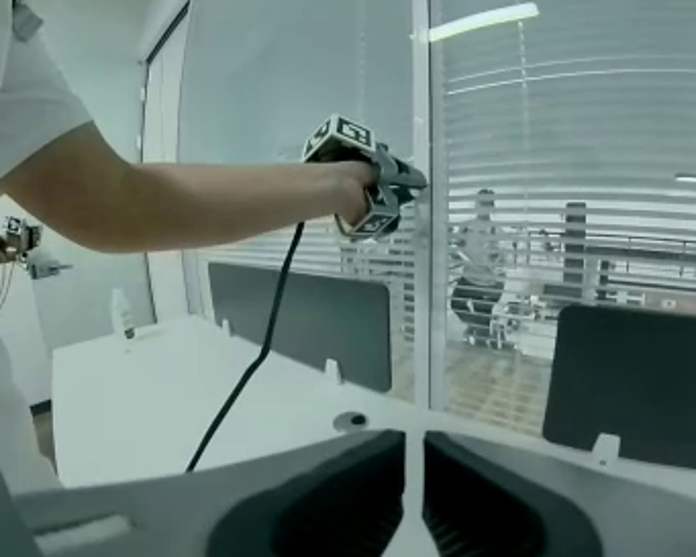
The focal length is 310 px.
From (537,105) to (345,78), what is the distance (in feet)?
1.370

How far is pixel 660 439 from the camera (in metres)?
0.268

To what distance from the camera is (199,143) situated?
1.149 meters

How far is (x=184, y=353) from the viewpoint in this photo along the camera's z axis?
929mm

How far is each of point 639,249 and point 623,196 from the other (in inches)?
3.15

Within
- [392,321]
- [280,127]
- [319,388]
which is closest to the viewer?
[392,321]

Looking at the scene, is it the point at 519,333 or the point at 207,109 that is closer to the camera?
the point at 519,333

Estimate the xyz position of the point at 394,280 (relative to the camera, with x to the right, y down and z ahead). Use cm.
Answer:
(9.0, 0.4, 59.2)

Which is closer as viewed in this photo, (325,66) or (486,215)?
(486,215)

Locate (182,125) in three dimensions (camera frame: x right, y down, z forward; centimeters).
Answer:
(-76.0, -67.2, 126.9)

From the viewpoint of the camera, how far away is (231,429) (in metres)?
0.569

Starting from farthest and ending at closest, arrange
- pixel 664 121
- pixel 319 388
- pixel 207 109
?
pixel 207 109 → pixel 319 388 → pixel 664 121

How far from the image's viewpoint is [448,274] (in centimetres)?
52.0

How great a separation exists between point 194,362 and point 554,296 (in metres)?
0.923

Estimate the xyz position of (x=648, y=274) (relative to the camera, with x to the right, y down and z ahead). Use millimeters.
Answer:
(410, -6, 303)

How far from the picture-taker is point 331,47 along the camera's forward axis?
637 mm

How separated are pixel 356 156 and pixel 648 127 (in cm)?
41.4

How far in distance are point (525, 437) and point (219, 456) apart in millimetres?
531

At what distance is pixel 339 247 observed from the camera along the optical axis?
0.682 meters

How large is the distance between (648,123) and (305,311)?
0.766m

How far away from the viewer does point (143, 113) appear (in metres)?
1.874

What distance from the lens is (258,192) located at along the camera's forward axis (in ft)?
1.007

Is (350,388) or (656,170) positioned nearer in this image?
(656,170)
